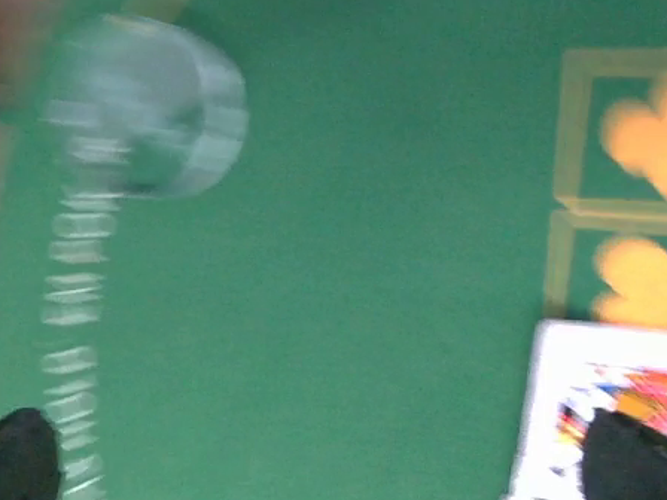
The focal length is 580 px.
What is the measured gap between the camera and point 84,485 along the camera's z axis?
22.6cm

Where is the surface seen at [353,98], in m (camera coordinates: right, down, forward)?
(0.006, -0.049, 0.189)

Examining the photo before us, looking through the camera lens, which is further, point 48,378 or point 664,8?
point 48,378

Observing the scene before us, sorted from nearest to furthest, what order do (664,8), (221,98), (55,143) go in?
(664,8) → (221,98) → (55,143)

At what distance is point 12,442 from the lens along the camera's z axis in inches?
3.13

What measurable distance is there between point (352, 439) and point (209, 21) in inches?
5.98

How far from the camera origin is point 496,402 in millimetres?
187

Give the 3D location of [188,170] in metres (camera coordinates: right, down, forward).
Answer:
(-0.050, -0.027, 0.198)

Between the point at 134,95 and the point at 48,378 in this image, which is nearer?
the point at 134,95

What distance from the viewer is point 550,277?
0.592ft

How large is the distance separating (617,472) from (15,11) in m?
0.243

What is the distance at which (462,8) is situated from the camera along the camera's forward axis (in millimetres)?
179

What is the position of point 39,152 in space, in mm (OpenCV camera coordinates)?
(-113, -38, 217)

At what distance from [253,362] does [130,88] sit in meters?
0.106

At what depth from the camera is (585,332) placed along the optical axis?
178mm

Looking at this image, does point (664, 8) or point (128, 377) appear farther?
point (128, 377)

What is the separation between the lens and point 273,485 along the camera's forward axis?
0.208 m

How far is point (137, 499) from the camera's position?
0.221m

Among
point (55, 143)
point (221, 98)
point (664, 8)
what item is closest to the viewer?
point (664, 8)

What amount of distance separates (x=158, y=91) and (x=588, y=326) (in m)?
0.159

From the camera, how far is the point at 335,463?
0.661ft

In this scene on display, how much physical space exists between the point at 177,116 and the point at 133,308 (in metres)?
0.073

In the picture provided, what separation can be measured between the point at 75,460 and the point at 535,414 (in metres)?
0.173
